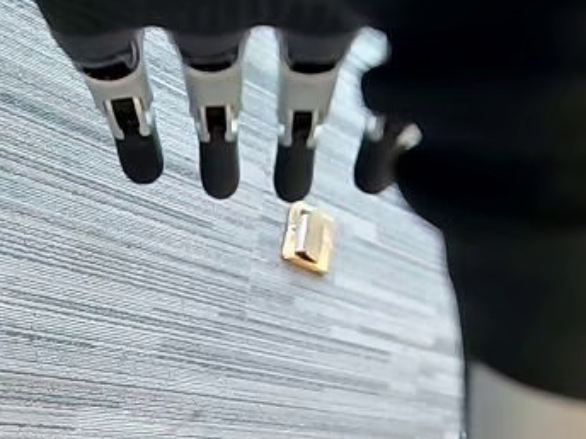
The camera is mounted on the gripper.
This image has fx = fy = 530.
Question: Tell me how far into the scene pixel (x=370, y=404) sits, measured from the camera. [centimeters] Tell me briefly.
Answer: Depth: 90.6 cm.

Question: Give me the range from the camera to pixel (x=86, y=55). [centimeters] Tell me briefly.
Answer: The depth is 11.8 cm.

Question: Could you estimate how far pixel (x=11, y=256) is from the camera? [centimeters] Tell me briefly.
Answer: That's 58.5 cm.

Question: Between pixel (x=11, y=256) and pixel (x=315, y=108), what's the distance? [centimeters] Tell me briefly.
Answer: Close to 53.5 cm.

Question: Report the depth value at pixel (x=350, y=259). [centimeters] Tell me briefly.
Answer: About 90.9 cm.

Question: From where this photo was taken, how far away is pixel (x=263, y=262)? [centimeters] Tell me briefly.
Answer: It's about 79.8 cm away.

Question: What distance separates pixel (x=315, y=108) from the camera? [centimeters] Tell me briefly.
Answer: Somewhere near 15.8 cm.

Question: Estimate how far from the lens pixel (x=172, y=364) is. [centimeters] Tell me briefly.
Answer: It's 68.8 cm away.

